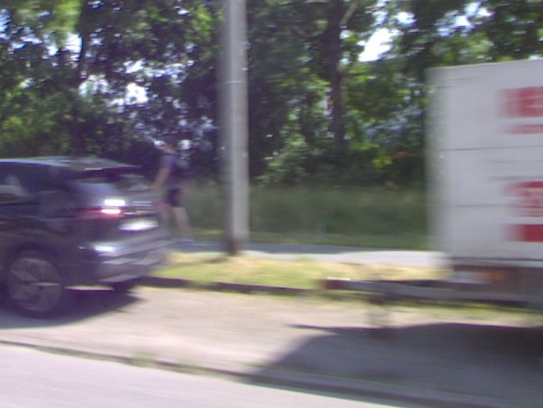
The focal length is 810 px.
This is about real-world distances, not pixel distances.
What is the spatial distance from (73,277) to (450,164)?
378 cm

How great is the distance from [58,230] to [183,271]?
2.73 m

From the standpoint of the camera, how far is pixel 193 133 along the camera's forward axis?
103 ft

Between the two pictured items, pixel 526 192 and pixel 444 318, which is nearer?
pixel 526 192

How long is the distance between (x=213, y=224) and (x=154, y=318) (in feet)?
25.9

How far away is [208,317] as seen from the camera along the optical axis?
27.9 ft

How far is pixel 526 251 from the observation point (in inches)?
265

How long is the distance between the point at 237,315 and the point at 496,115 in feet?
10.9

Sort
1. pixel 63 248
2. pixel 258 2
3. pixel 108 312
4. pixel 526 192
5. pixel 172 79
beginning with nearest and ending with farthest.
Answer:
pixel 526 192
pixel 63 248
pixel 108 312
pixel 258 2
pixel 172 79

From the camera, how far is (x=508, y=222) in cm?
677

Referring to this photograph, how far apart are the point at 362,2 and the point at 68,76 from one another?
10180mm

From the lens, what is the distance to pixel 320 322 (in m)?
8.37

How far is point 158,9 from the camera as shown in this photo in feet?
95.9

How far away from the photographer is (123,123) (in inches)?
1280

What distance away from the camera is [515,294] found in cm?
677

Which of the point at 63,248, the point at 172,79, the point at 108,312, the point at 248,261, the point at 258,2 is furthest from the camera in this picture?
the point at 172,79

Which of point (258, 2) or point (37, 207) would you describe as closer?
point (37, 207)

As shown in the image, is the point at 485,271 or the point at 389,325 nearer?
the point at 485,271

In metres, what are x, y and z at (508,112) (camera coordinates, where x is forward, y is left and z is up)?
(6.70, -1.81, 0.70)

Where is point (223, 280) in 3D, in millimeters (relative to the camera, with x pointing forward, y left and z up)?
(10033, 620, -909)

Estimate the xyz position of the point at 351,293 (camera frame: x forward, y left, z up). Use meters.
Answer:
(8.01, -0.73, -0.81)

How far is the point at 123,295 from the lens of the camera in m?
9.58

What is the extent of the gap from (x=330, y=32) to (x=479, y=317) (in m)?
18.0
